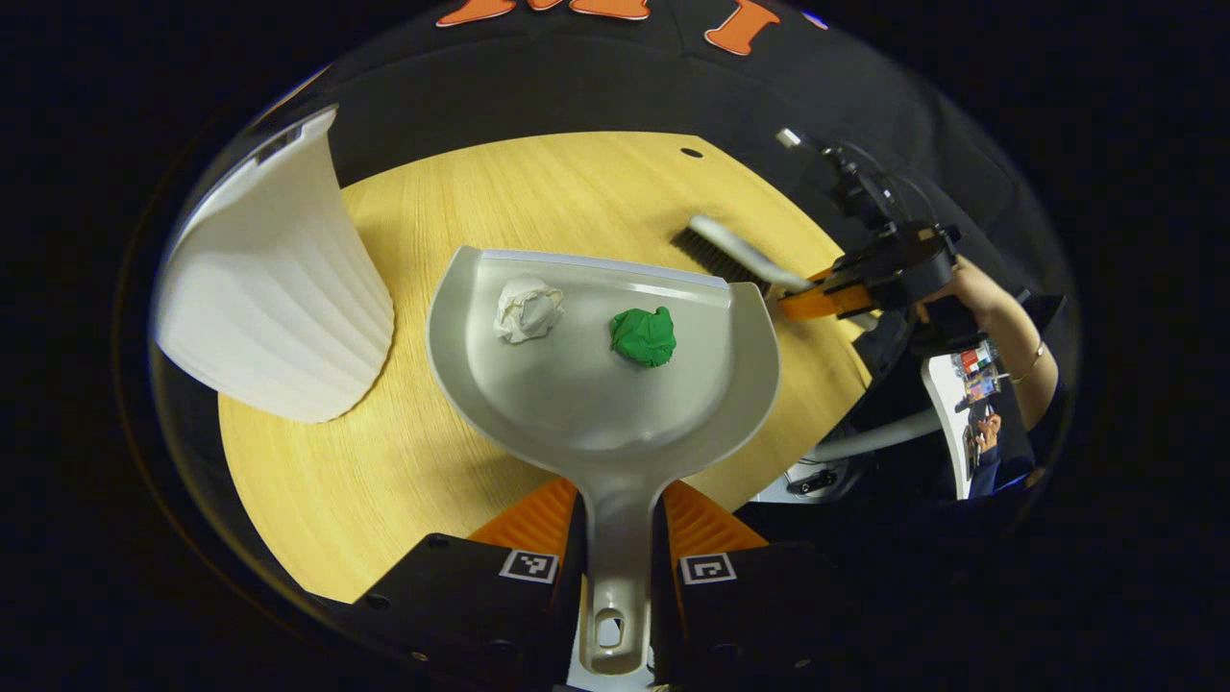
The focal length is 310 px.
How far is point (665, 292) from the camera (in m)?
0.198
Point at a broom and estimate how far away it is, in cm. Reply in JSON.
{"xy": [735, 252], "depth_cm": 28.0}
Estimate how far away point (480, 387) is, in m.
0.154
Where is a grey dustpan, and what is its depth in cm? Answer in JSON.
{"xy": [596, 394], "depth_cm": 16.8}
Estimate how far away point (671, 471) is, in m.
0.127
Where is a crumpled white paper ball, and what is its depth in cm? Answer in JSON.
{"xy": [526, 308], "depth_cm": 16.5}
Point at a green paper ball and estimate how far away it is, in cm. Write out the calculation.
Location: (644, 335)
Edge pixels: (611, 340), (675, 336)
Apparent size = sqrt((675 - 611)^2 + (340 - 336)^2) = 64 px
Physical size ≈ 3.7 cm
Distance from the camera = focal length * physical size / apparent size = 310 * 3.7 / 64 = 17.9 cm
